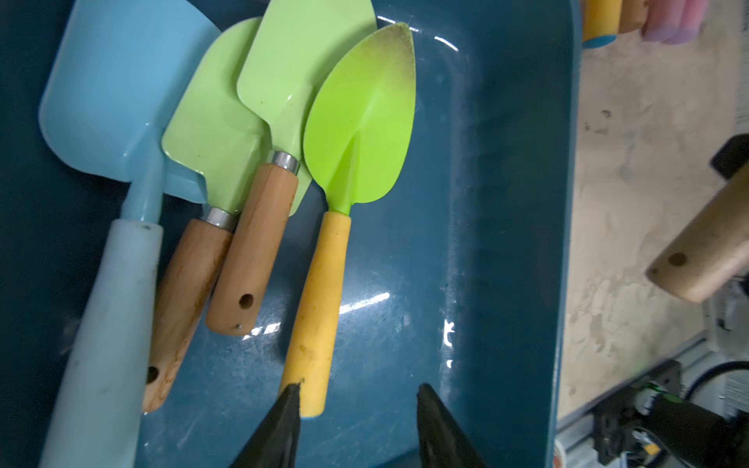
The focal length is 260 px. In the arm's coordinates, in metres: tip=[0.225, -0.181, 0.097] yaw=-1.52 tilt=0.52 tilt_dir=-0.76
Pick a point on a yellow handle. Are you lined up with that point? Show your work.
Yellow handle: at (316, 324)
Spot straight below the gripper: (327, 316)
Offset right in the image ≈ -0.006 m
Offset up in the image ≈ -0.003 m
Image right, in the arm's axes = (cos(yaw), sin(yaw)) = (cos(-1.52), sin(-1.52)) = (0.051, -0.999)
Image up, in the arm's axes = (-sin(yaw), cos(yaw)) = (0.999, 0.051)
Move = offset right · image right + offset up · image up = -0.006 · (0.051, -0.999) + (-0.003) · (0.999, 0.051) = (-0.003, 0.006) m
New position = tip + move = (0.225, -0.181) + (-0.003, 0.006) = (0.222, -0.175) m
Length of the move = √((-0.003)² + 0.006²) = 0.007 m
Lined up (within 0.02 m)? 0.007 < 0.02, so yes
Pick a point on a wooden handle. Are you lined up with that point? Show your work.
Wooden handle: at (253, 250)
Spot straight below the gripper: (327, 316)
Offset right in the image ≈ -0.035 m
Offset up in the image ≈ 0.037 m
Image right, in the arm's axes = (cos(yaw), sin(yaw)) = (cos(-1.52), sin(-1.52)) = (0.051, -0.999)
Image up, in the arm's axes = (-sin(yaw), cos(yaw)) = (0.999, 0.051)
Move = offset right · image right + offset up · image up = -0.035 · (0.051, -0.999) + 0.037 · (0.999, 0.051) = (0.035, 0.037) m
New position = tip + move = (0.225, -0.181) + (0.035, 0.037) = (0.260, -0.144) m
Length of the move = √(0.035² + 0.037²) = 0.051 m
Lined up (within 0.02 m)? 0.051 ≥ 0.02, so no
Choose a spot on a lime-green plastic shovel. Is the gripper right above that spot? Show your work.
Lime-green plastic shovel: at (360, 122)
Spot straight below the gripper: (327, 316)
Offset right in the image ≈ 0.025 m
Offset up in the image ≈ 0.101 m
Image right, in the arm's axes = (cos(yaw), sin(yaw)) = (cos(-1.52), sin(-1.52)) = (0.051, -0.999)
Image up, in the arm's axes = (-sin(yaw), cos(yaw)) = (0.999, 0.051)
Move = offset right · image right + offset up · image up = 0.025 · (0.051, -0.999) + 0.101 · (0.999, 0.051) = (0.102, -0.020) m
New position = tip + move = (0.225, -0.181) + (0.102, -0.020) = (0.327, -0.201) m
Length of the move = √(0.102² + (-0.020)²) = 0.104 m
Lined up (within 0.02 m)? 0.104 ≥ 0.02, so no
